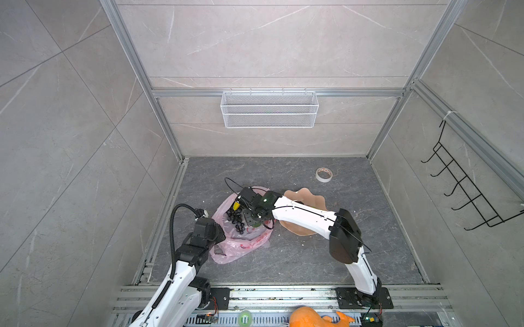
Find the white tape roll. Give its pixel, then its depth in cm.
(318, 178), 110.8 cm
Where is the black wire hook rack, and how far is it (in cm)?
(447, 160), 75.1 cm
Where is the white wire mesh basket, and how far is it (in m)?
(238, 113), 0.894 m
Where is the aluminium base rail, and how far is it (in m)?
(128, 300), 0.763 m
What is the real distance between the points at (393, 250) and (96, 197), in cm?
116.9
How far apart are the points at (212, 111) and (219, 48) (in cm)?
30.7
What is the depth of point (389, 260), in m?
0.85
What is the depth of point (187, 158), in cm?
124.6
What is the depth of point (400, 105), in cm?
96.6
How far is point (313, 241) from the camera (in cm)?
89.5
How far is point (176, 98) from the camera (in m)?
0.97
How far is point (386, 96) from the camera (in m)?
0.96
